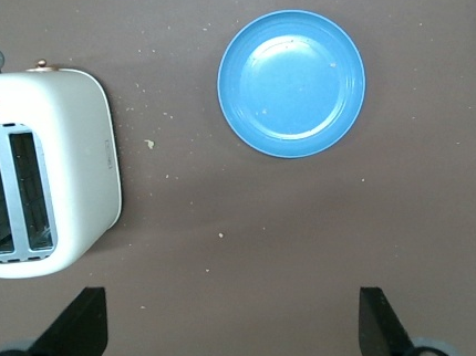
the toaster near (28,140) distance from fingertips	15.3 in.
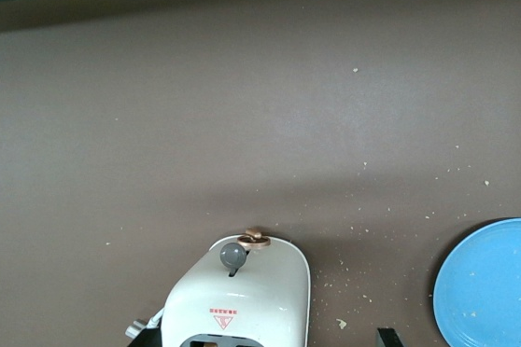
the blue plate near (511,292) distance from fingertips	15.9 in.
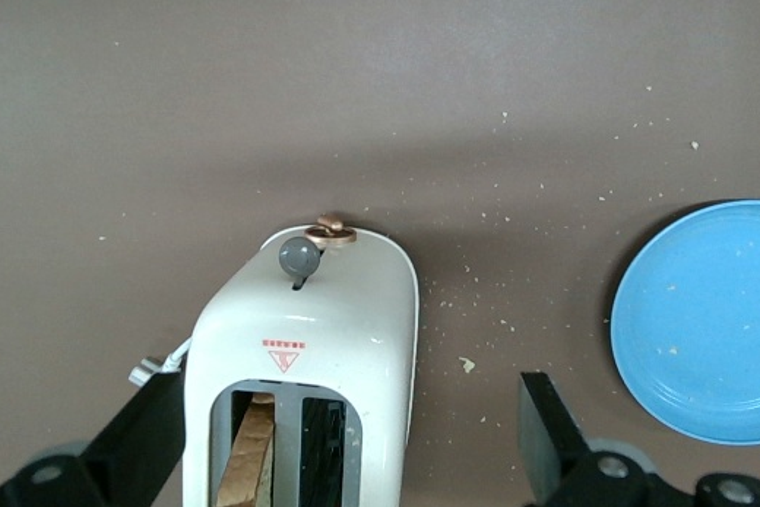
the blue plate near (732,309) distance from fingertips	16.0 in.
